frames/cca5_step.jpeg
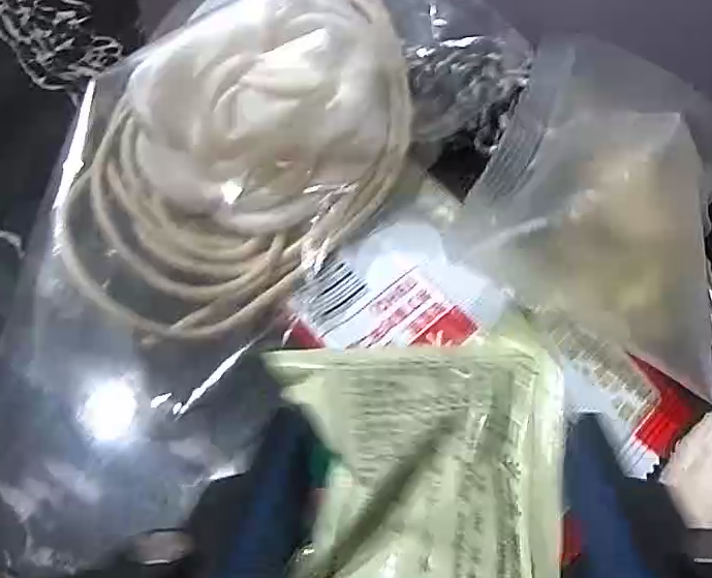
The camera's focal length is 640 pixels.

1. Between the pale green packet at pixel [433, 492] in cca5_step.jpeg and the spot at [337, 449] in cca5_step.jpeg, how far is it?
1.9 cm.
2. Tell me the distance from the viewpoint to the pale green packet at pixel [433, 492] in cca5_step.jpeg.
10.8 cm.
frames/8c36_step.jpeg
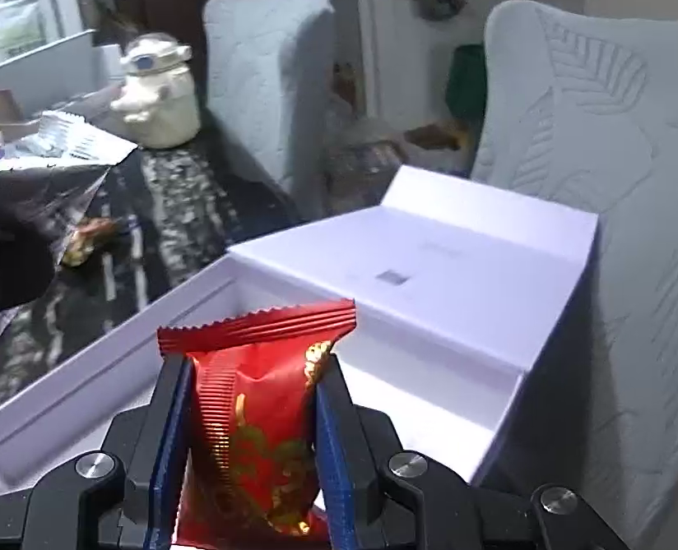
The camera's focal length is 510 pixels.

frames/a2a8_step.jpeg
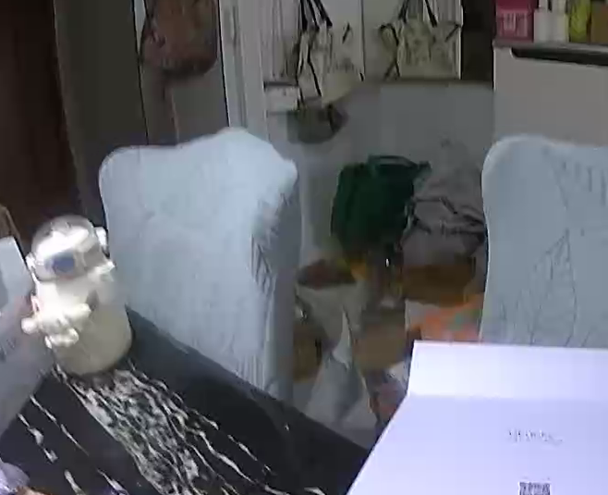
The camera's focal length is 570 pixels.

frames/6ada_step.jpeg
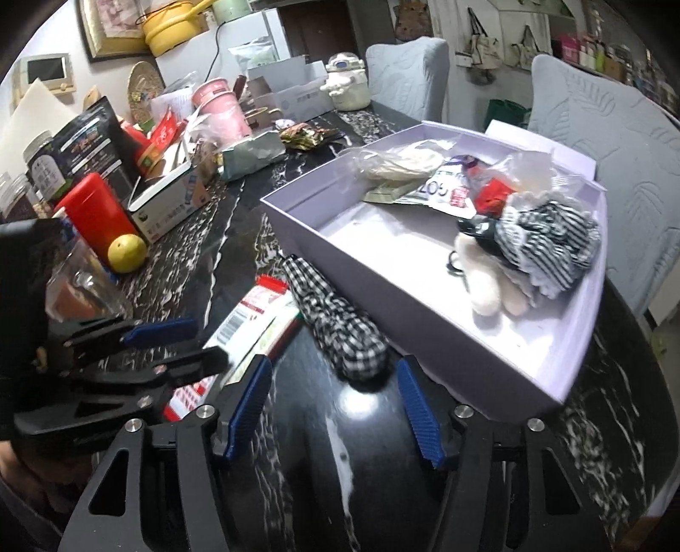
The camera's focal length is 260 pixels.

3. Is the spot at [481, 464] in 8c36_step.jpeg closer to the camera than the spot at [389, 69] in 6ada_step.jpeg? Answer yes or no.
Yes.
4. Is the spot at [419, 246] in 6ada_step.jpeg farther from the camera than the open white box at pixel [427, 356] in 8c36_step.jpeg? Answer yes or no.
No.
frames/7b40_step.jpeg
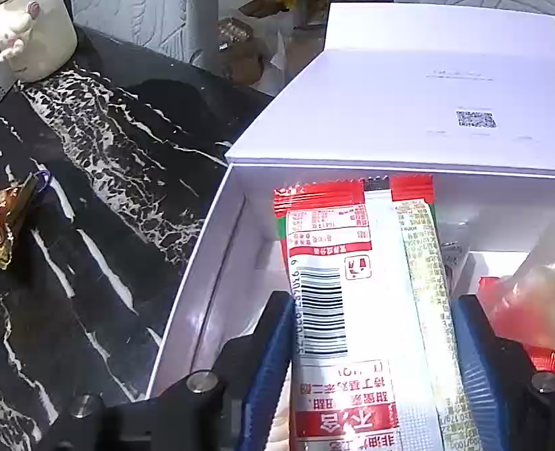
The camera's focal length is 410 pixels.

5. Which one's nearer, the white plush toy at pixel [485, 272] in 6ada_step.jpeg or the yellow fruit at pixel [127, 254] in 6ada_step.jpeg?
The white plush toy.
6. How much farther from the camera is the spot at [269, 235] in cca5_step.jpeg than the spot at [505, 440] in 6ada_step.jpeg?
7.3 cm.
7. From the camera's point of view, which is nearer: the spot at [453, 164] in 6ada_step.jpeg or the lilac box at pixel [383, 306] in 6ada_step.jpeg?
The lilac box at pixel [383, 306] in 6ada_step.jpeg.
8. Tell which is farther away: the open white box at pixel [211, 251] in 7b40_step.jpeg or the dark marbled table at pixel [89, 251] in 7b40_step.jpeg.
The dark marbled table.
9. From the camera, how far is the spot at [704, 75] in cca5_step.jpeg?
16.4 cm.
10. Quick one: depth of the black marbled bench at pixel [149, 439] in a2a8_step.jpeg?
47.9 cm.
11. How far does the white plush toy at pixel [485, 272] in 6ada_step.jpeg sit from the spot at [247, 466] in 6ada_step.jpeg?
18.3 cm.
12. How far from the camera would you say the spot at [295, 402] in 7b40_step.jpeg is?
10.6 cm.
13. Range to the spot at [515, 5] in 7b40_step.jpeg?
31.1 cm.
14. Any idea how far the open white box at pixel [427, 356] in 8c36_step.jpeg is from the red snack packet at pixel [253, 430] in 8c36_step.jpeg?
19.8 cm.
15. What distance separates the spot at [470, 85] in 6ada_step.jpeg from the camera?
129.2 cm.
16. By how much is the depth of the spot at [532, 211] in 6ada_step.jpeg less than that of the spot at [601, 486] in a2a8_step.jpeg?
16.4 cm.
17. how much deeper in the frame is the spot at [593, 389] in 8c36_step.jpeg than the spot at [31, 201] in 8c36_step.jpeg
31.9 cm.
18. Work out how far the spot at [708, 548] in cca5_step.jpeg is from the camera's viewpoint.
7.4 cm.
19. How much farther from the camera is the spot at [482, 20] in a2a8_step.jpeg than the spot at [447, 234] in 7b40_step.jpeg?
220.7 cm.
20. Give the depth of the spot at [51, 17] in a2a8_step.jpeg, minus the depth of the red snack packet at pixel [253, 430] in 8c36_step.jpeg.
314.4 cm.
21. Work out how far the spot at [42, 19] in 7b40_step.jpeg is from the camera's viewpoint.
37.1 cm.
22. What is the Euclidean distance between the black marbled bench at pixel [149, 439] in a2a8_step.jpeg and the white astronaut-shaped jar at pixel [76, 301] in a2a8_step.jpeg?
16.6 cm.
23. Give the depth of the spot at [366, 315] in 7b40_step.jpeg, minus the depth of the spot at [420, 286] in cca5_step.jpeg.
-2.3 cm.
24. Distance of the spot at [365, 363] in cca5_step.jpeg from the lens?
11.2 cm.
